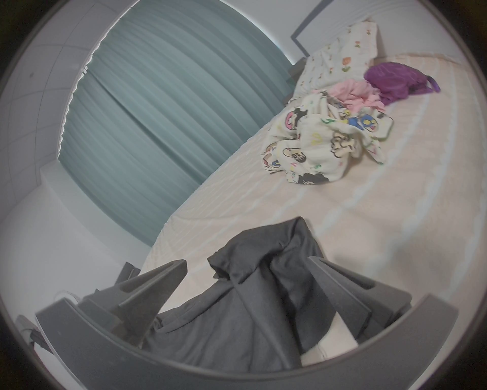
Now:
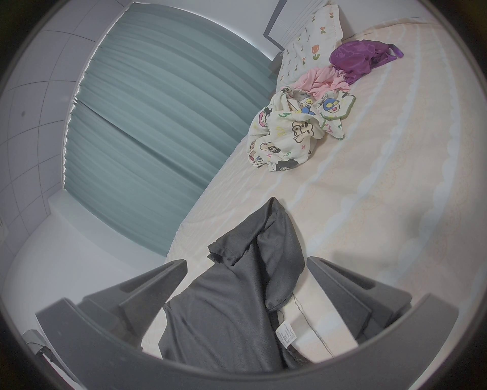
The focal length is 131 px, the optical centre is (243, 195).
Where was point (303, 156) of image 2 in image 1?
[336, 173]
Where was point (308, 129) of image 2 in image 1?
[350, 145]
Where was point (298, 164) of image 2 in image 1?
[327, 182]
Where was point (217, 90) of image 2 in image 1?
[232, 84]
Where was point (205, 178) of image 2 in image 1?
[203, 173]
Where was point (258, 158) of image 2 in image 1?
[274, 163]
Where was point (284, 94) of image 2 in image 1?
[324, 97]
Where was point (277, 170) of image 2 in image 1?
[299, 182]
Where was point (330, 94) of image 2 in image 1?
[367, 111]
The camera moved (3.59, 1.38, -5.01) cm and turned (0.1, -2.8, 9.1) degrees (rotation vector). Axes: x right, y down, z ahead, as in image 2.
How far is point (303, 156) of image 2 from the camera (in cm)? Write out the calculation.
Match in image 1: (336, 173)
Lens distortion: too large to triangulate
Depth by eye ≈ 21.4 cm
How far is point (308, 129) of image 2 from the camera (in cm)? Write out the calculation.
Match in image 1: (350, 145)
Lens distortion: too large to triangulate
Depth by eye ≈ 18.7 cm
